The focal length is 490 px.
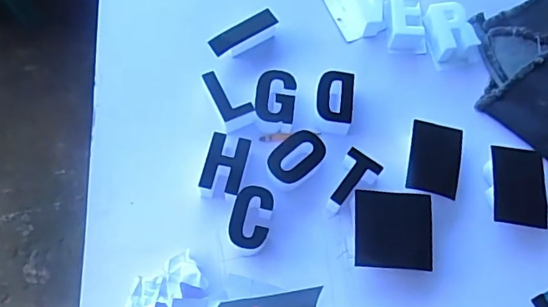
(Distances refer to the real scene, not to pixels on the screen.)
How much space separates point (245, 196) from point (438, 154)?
0.903ft

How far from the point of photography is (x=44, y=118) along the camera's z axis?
1.437 metres

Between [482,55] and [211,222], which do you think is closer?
[211,222]

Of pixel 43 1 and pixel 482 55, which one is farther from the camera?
pixel 43 1

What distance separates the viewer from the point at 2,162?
144.6 cm

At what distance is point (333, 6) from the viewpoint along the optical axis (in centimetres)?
81.6

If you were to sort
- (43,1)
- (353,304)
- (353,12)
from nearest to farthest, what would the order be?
1. (353,304)
2. (353,12)
3. (43,1)

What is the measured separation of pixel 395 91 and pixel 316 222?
0.815 feet

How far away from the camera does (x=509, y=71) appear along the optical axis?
2.505 ft

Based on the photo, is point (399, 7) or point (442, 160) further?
point (399, 7)

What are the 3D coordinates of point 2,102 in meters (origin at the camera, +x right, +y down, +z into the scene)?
(-0.834, -0.158, 1.514)

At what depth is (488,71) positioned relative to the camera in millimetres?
781

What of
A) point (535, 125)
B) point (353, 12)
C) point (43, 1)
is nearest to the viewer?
point (535, 125)

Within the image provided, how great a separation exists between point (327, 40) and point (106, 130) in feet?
1.221

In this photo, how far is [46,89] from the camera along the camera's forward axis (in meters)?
1.475

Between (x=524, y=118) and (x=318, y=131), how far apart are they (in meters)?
0.309

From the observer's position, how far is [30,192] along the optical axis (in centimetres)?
140.2

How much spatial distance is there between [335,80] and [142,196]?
1.055 feet

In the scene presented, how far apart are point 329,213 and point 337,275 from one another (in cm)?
8.5

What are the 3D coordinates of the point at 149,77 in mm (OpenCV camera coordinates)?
(-191, -117, 757)

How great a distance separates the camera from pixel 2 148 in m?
1.454

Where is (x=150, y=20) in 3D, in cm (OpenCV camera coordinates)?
(-20.0, -21.7, 80.0)

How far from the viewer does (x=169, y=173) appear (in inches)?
27.38
